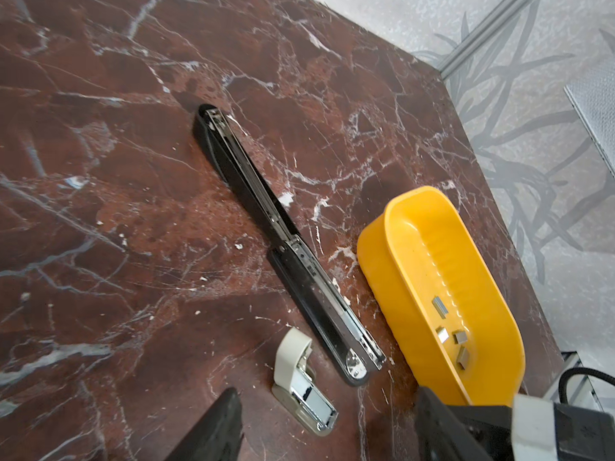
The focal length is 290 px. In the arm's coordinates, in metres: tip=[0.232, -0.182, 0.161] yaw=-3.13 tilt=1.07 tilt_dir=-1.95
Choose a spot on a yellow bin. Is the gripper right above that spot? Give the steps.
Yellow bin: at (423, 267)
Spot straight below the gripper: (204, 404)
Error right in the picture ≈ 0.267 m
Error up in the picture ≈ 0.156 m
Picture right, in the arm's axes = (cos(yaw), sin(yaw)) = (cos(-3.13), sin(-3.13)) = (-1.000, -0.012)
Picture up, in the arm's axes = (-sin(yaw), cos(yaw)) = (0.012, -1.000)
Move = error right × picture right + error up × picture up = 0.267 × (-1.000, -0.012) + 0.156 × (0.012, -1.000) = (-0.265, -0.159) m
Target = tip + move = (0.232, -0.182) + (-0.265, -0.159) = (-0.033, -0.341) m
Length of the move = √((-0.265)² + (-0.159)²) = 0.309 m
Lined up (within 0.02 m)? 0.309 ≥ 0.02, so no
